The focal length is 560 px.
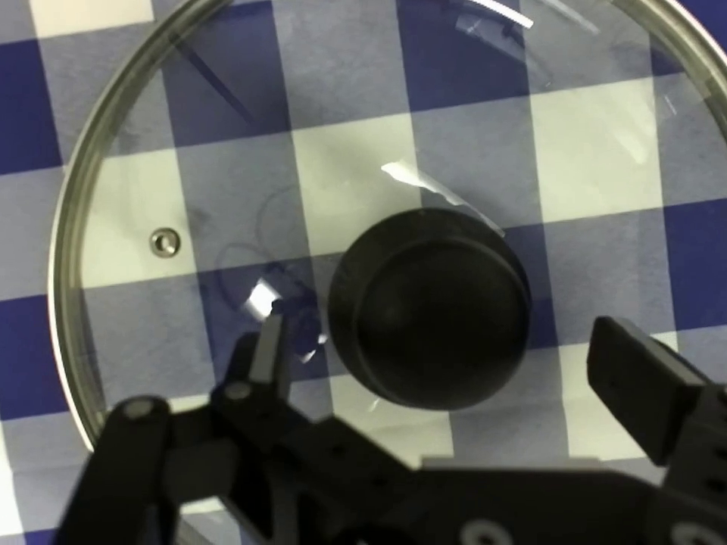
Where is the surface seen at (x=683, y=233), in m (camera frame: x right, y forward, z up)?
(0.110, 0.198, 0.013)

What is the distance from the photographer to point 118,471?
0.090 m

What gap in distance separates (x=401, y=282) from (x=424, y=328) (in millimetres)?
12

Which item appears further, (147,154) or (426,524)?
(147,154)

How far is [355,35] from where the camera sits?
0.618 feet

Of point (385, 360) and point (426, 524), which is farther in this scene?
point (385, 360)

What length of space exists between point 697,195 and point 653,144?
2.3 cm

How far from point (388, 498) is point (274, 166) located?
13.6 cm

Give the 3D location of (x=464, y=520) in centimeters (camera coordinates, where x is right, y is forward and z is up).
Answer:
(1.4, 7.6, -3.3)

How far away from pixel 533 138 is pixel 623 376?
3.42 inches

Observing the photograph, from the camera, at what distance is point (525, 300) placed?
0.467 ft

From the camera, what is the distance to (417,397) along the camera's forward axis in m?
0.143

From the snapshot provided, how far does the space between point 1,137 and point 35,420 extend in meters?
0.103

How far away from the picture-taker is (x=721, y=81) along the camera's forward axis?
7.56 inches

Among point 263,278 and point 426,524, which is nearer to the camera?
point 426,524

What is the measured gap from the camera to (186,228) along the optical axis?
19.4 cm

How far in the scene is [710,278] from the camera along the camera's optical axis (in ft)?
0.655

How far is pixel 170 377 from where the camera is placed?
0.200 meters

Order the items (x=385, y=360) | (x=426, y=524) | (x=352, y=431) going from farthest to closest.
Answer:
1. (x=385, y=360)
2. (x=352, y=431)
3. (x=426, y=524)

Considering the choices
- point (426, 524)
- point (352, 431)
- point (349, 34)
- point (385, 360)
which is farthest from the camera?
point (349, 34)

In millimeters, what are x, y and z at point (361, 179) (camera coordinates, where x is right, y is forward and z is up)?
(-1, 194, 33)

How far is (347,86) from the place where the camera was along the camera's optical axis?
0.190 meters

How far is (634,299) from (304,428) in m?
0.148
